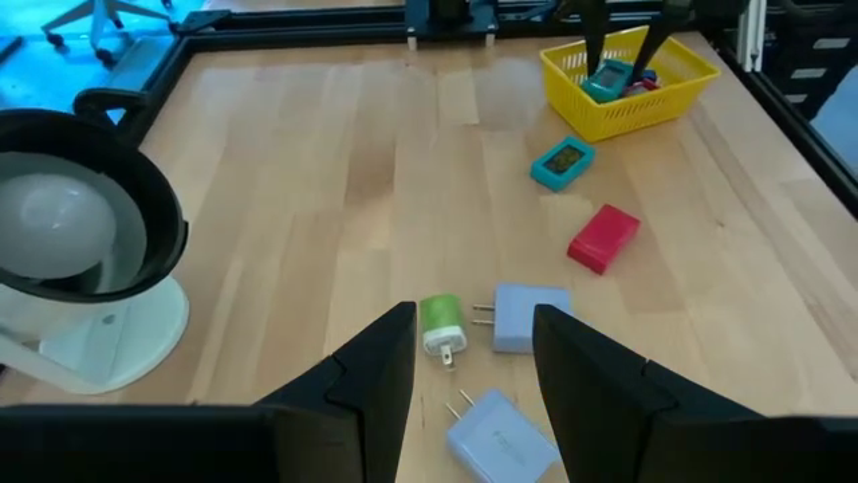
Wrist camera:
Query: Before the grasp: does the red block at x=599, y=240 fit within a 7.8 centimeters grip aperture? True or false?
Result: true
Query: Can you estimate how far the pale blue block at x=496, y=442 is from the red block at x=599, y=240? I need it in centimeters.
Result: About 18.9 centimeters apart.
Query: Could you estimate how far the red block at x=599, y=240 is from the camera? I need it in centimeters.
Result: Approximately 36.1 centimeters.
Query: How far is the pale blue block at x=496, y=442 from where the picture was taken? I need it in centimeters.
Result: Depth: 25.7 centimeters.
